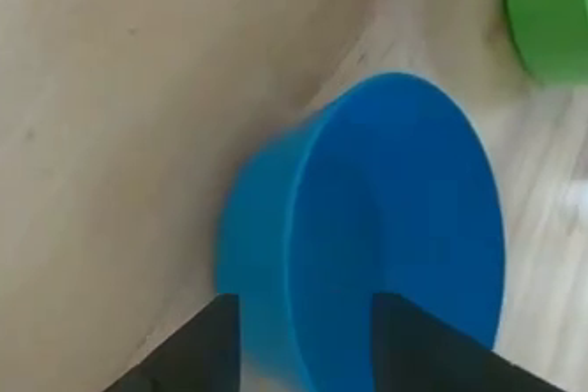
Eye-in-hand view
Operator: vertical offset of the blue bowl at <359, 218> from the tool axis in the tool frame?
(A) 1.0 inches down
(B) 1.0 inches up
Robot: A
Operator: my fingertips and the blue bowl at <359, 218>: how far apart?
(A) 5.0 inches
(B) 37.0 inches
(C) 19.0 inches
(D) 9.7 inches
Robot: A
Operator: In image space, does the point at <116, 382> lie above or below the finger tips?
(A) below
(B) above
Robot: A
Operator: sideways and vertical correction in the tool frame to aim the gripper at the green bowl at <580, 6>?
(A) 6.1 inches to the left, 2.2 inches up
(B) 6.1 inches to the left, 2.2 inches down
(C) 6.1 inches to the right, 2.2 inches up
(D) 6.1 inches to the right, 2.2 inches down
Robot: C
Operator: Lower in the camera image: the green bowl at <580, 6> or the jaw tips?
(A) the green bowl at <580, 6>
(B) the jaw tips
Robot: B
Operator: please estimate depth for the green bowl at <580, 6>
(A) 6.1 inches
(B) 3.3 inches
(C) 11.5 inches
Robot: C
